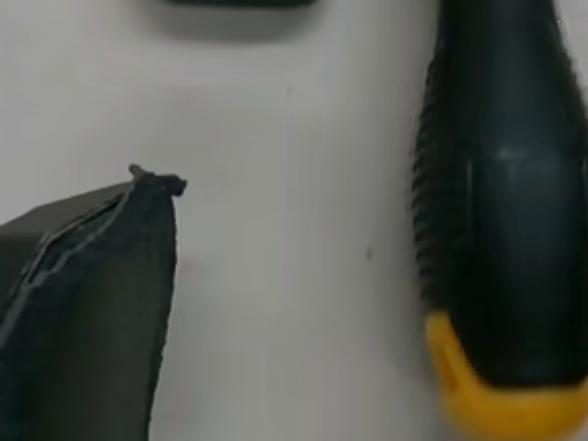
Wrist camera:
point (315, 184) camera range	124 millimetres
lens-to-point (374, 272) distance	120 millimetres
nearer to lens (point (111, 203) / point (378, 397))	point (111, 203)
